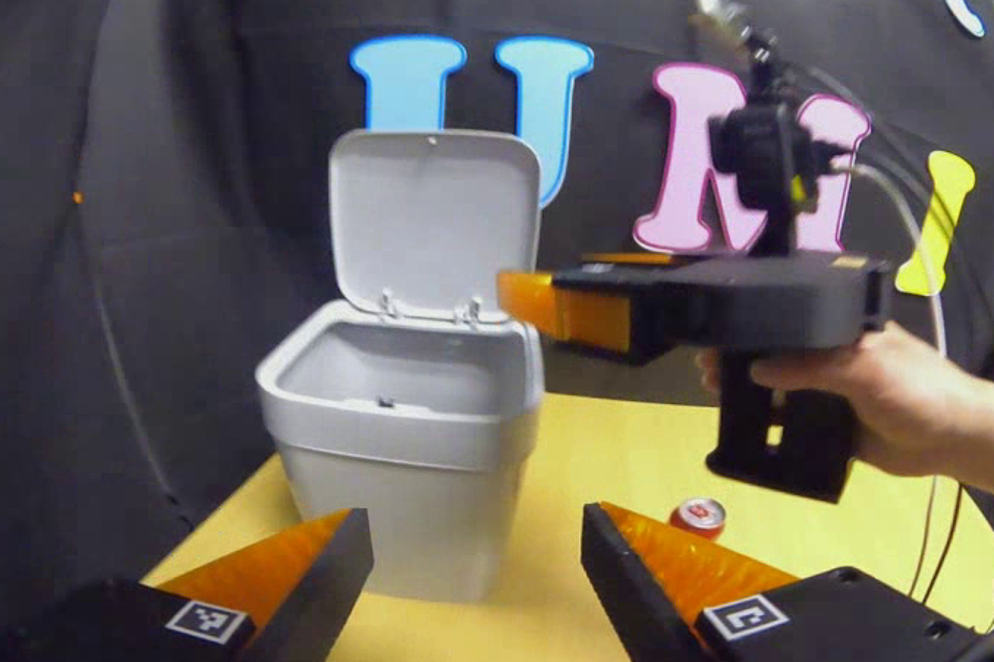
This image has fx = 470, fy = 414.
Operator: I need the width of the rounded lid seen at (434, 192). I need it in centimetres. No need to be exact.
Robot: 20 cm
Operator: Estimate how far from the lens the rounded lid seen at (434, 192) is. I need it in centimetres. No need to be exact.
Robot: 41 cm
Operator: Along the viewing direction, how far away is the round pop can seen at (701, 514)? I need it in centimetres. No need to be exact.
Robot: 41 cm
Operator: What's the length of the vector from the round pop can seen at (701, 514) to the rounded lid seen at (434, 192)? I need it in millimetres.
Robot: 458 mm
